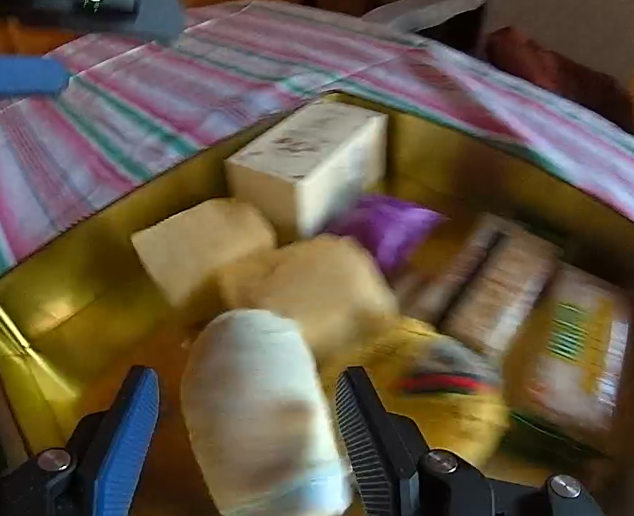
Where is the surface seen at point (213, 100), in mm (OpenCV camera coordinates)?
(-99, -156, 408)

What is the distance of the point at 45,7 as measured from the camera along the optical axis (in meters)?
0.08

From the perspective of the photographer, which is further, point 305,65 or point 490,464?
point 305,65

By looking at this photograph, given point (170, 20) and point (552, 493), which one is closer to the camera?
point (552, 493)

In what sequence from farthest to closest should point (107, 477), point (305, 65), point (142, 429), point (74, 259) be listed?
point (305, 65) > point (74, 259) > point (142, 429) > point (107, 477)

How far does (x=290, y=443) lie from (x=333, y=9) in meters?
1.27

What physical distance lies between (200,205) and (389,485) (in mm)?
192

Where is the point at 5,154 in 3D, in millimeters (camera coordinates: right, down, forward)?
(-322, -112, 367)

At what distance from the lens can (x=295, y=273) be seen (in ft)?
0.65

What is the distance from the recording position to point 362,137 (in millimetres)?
259

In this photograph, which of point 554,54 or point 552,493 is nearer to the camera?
point 552,493

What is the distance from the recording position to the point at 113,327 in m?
0.22

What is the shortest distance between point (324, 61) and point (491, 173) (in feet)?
0.93

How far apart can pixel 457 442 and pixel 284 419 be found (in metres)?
0.06

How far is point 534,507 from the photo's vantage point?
73mm

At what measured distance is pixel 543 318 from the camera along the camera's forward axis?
0.20m

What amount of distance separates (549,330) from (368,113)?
0.17m

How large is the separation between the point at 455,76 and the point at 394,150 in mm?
173

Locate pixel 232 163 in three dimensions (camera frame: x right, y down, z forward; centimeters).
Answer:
(-4.6, -5.3, 23.8)

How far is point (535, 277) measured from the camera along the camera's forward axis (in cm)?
21.0

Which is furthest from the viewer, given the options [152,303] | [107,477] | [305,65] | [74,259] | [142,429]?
[305,65]

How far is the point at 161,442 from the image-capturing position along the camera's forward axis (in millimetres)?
180

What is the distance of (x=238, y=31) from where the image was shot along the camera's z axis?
1.834ft
